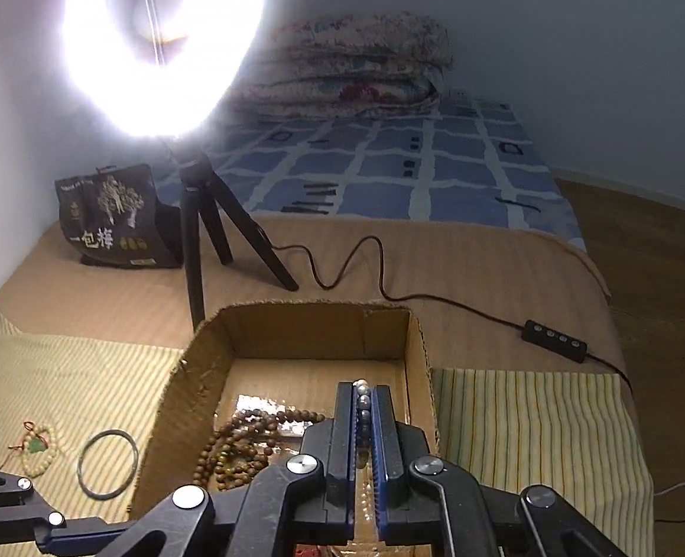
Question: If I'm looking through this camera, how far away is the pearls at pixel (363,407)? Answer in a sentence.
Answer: Along the camera's viewing axis, the pearls at pixel (363,407) is 11.2 centimeters out.

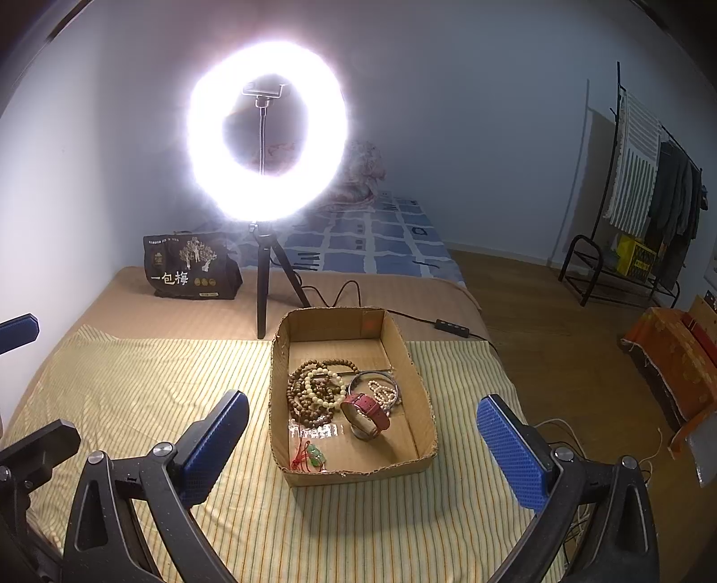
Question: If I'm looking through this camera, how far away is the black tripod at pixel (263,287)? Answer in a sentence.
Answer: Along the camera's viewing axis, the black tripod at pixel (263,287) is 45.6 centimeters out.

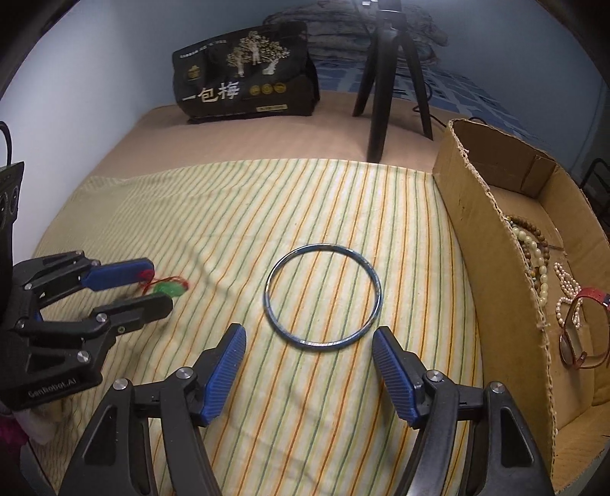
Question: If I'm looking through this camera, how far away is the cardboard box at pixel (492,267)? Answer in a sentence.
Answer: Along the camera's viewing axis, the cardboard box at pixel (492,267) is 9.6 centimeters out.

